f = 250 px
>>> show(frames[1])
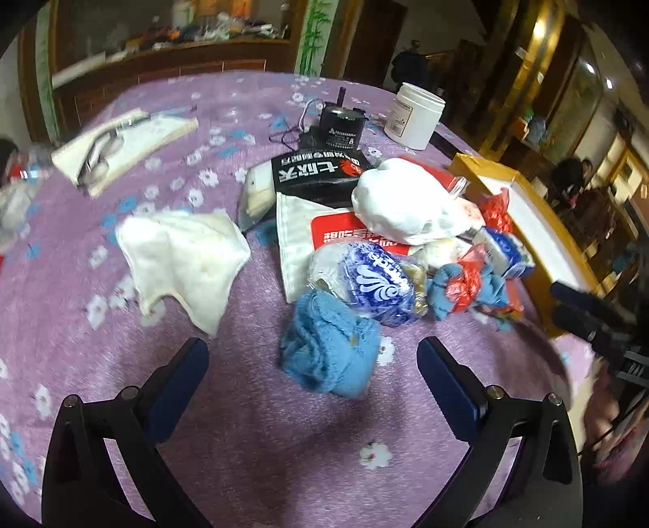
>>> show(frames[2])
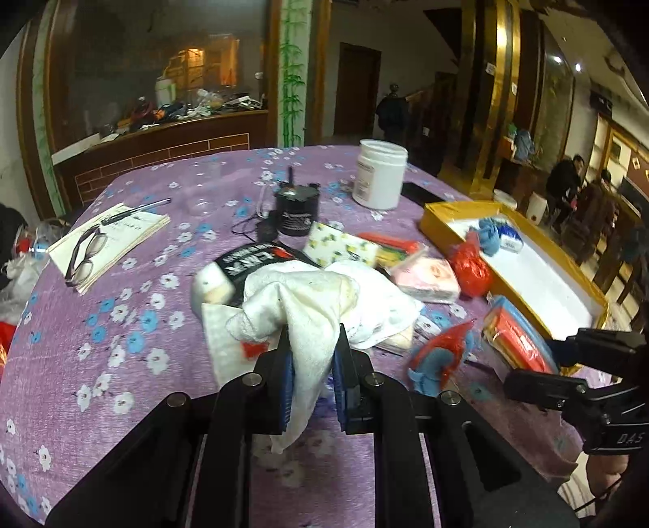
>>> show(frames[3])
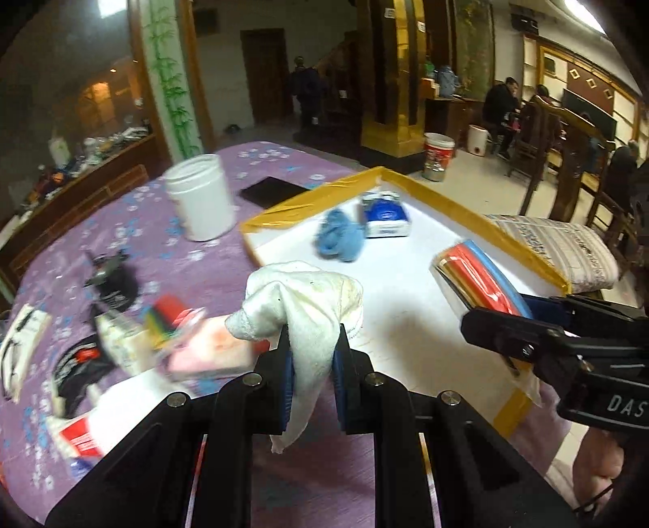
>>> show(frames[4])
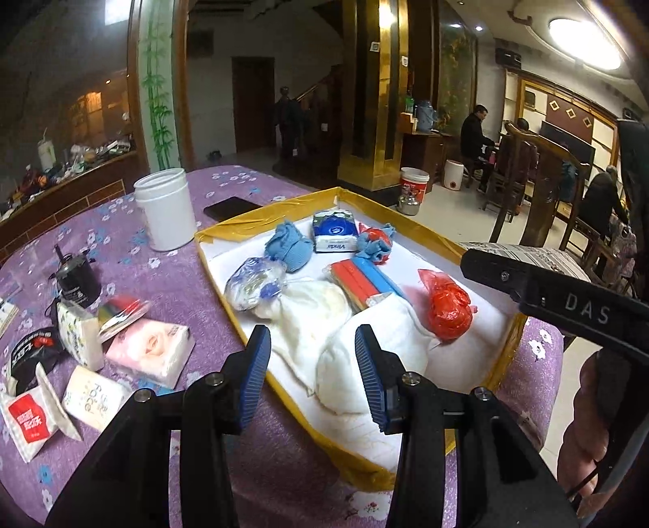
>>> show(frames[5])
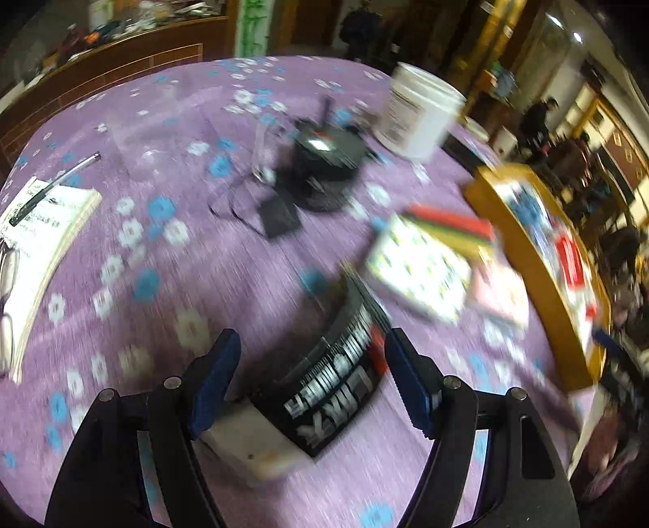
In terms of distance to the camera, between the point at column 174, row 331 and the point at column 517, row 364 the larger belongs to the point at column 517, row 364.
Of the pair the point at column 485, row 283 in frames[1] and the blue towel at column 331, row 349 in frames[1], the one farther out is the point at column 485, row 283 in frames[1].
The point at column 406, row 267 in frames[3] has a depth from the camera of 238 mm.
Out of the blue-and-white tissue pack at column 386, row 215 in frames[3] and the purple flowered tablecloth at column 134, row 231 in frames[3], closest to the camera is the blue-and-white tissue pack.
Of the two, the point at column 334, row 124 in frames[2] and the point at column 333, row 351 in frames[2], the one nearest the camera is the point at column 333, row 351 in frames[2].
